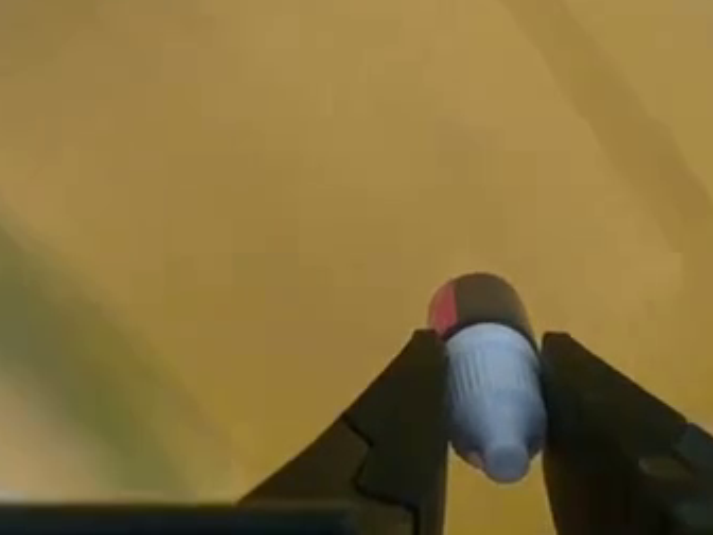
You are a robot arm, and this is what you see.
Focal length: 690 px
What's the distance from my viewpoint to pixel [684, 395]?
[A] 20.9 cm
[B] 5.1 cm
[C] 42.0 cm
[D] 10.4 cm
[A] 20.9 cm
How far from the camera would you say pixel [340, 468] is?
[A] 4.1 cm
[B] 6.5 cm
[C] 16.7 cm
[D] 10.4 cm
[B] 6.5 cm
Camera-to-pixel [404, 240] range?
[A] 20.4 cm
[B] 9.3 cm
[A] 20.4 cm
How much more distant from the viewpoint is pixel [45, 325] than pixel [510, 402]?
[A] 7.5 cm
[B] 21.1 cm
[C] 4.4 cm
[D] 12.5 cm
[D] 12.5 cm
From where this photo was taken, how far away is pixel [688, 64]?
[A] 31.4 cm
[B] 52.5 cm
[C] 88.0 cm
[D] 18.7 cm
[D] 18.7 cm
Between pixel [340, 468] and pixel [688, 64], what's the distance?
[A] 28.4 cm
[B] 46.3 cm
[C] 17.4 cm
[C] 17.4 cm
